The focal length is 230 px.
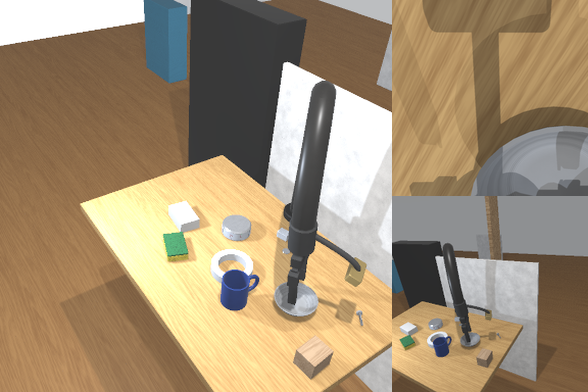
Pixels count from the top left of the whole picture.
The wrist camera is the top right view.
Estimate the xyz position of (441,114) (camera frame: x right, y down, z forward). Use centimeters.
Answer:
(-3.1, 1.1, 15.4)

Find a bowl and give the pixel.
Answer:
[565,166]

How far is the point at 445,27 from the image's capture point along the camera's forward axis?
13.6 centimetres

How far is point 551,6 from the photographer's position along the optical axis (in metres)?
0.126

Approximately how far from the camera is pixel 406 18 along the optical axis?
137 mm

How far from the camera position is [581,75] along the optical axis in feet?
0.445

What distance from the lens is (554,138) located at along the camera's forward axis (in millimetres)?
141

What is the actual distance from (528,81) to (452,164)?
7.9 cm

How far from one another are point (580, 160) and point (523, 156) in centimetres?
3.8

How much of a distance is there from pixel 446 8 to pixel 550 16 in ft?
0.189

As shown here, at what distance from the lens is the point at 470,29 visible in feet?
0.442

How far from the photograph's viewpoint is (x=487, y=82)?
14.4 cm

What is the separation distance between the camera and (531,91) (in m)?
0.142

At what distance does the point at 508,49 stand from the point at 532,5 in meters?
0.027

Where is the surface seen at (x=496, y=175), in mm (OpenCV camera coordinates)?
(4, 49, 150)
